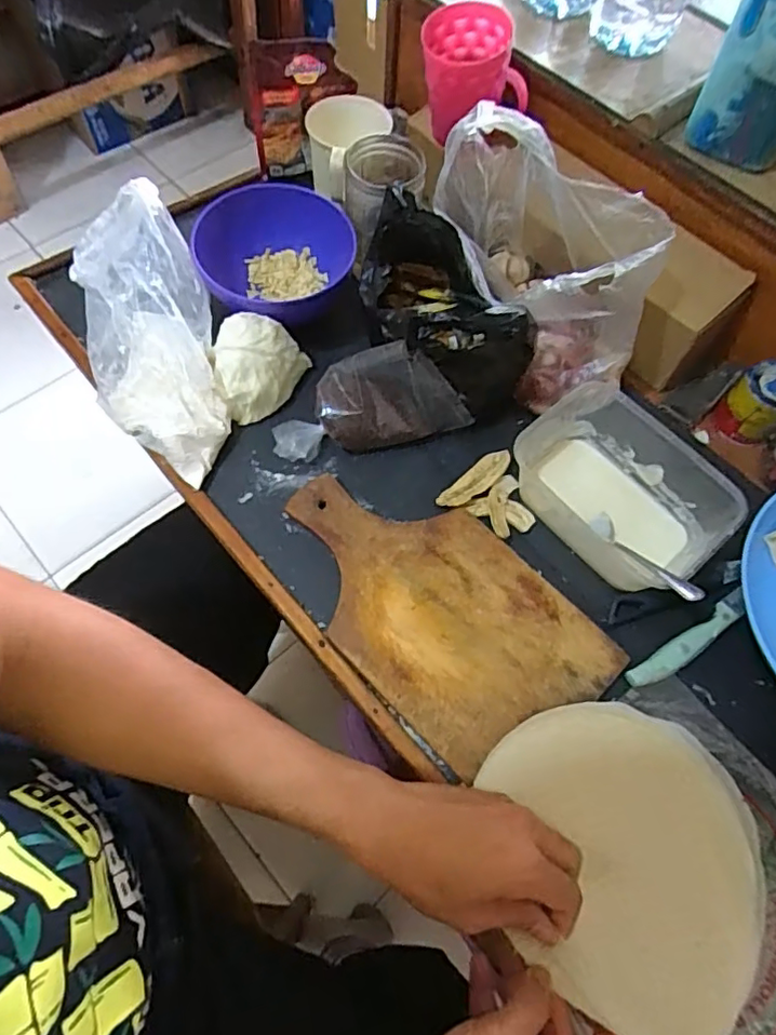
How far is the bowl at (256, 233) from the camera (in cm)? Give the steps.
Edge pixels: (190, 252), (356, 252)
Physical span ~ 16.4 cm
Span in pixels = 356 - 190 = 166 px
Focal length ~ 630 px
Depth = focal length * physical span / span in pixels = 630 * 16.4 / 166 = 62.2 cm
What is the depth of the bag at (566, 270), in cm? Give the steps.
Edge pixels: (492, 102), (617, 381)
Physical span ~ 26.3 cm
Span in pixels = sqrt((617 - 492)**2 + (381 - 102)**2) = 306 px
Depth = focal length * physical span / span in pixels = 630 * 26.3 / 306 = 54.1 cm
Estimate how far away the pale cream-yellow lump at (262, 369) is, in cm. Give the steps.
Edge pixels: (244, 312), (244, 426)
Physical span ~ 10.7 cm
Span in pixels = 426 - 312 = 114 px
Depth = focal length * physical span / span in pixels = 630 * 10.7 / 114 = 59.1 cm
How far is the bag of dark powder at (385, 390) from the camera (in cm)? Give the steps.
Edge pixels: (317, 416), (447, 380)
Physical span ~ 12.1 cm
Span in pixels = sqrt((447 - 317)**2 + (416 - 380)**2) = 135 px
Depth = focal length * physical span / span in pixels = 630 * 12.1 / 135 = 56.5 cm
